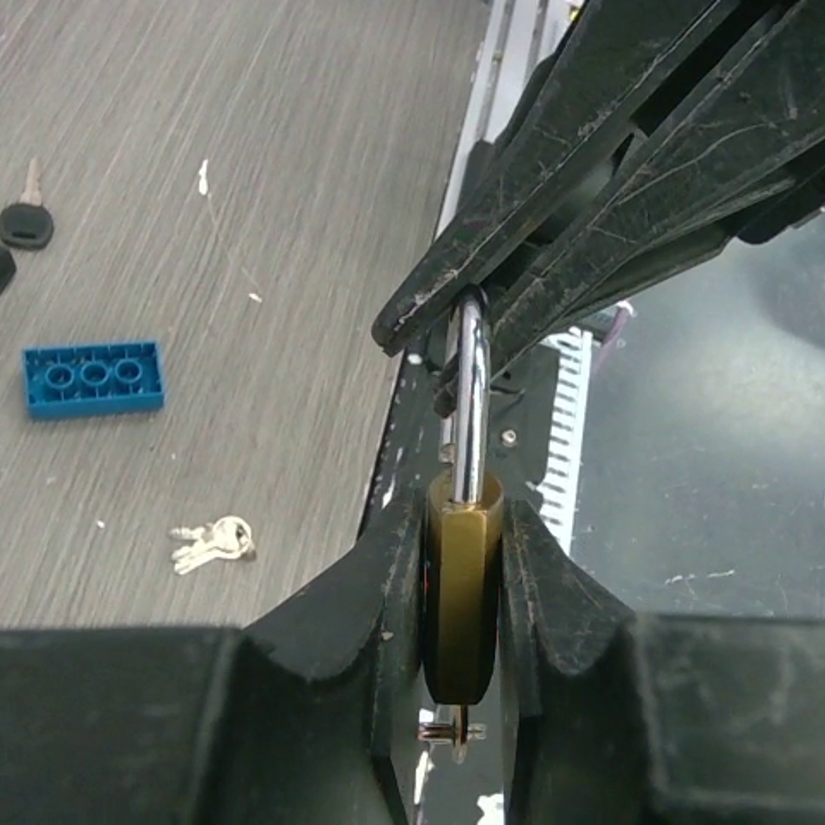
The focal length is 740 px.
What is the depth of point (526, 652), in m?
0.07
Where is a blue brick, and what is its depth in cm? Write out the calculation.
Position in the image: (98, 378)
Endpoints: (91, 346), (96, 415)
Span in the image = √((96 − 91)² + (415 − 346)²) = 69 px
True span ≈ 3.8 cm
Distance = focal length × true span / span in the image = 740 × 3.8 / 69 = 40.8 cm
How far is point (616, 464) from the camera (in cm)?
50.2
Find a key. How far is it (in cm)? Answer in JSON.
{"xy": [23, 227], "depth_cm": 41.0}
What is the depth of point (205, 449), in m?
0.41
